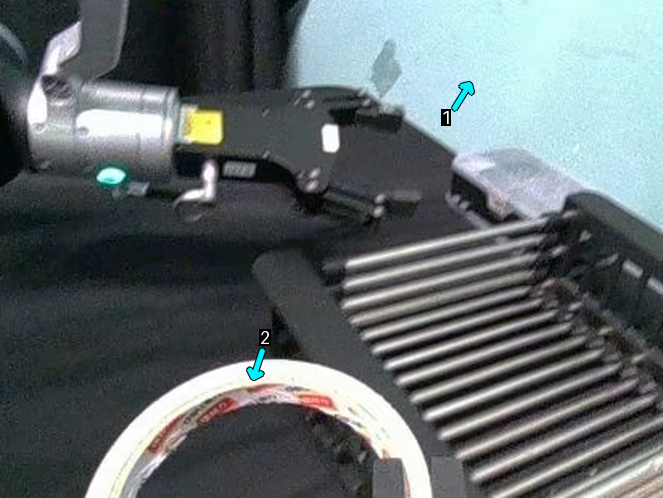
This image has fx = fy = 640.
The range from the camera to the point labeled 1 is 73.4 cm.
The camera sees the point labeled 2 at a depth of 19.1 cm.
